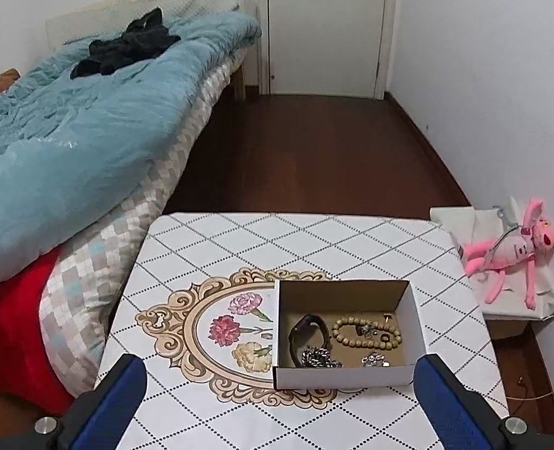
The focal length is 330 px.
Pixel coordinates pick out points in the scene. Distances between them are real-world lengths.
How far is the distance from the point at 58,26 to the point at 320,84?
2008 mm

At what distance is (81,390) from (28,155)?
415 mm

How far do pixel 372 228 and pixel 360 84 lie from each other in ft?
6.553

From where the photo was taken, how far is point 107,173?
53.0 centimetres

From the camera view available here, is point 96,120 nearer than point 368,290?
No

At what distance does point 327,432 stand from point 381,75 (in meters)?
2.375

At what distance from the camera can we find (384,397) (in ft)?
1.128

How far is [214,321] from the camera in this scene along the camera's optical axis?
1.407 feet

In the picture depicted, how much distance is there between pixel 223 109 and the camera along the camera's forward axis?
6.832ft

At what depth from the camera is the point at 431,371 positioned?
0.089 m

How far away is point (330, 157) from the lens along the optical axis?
5.261 ft

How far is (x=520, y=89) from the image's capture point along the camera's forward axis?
0.796 metres

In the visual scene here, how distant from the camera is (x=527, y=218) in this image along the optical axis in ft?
2.480

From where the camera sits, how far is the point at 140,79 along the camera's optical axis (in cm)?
88.8

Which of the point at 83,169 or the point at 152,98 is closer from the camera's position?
the point at 83,169

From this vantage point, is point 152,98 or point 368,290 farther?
point 152,98

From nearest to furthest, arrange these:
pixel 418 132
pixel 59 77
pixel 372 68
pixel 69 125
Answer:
1. pixel 69 125
2. pixel 59 77
3. pixel 418 132
4. pixel 372 68

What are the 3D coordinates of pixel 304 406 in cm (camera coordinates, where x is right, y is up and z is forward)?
(3.3, -21.2, 34.0)

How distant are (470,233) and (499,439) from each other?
3.351ft

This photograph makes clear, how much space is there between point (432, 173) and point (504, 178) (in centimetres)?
59.3

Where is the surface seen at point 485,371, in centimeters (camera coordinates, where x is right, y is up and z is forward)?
(29.5, -19.6, 35.4)

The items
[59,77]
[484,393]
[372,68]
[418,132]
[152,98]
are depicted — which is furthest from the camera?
[372,68]

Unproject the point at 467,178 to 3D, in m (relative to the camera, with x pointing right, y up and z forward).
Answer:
(0.819, 0.223, 1.226)
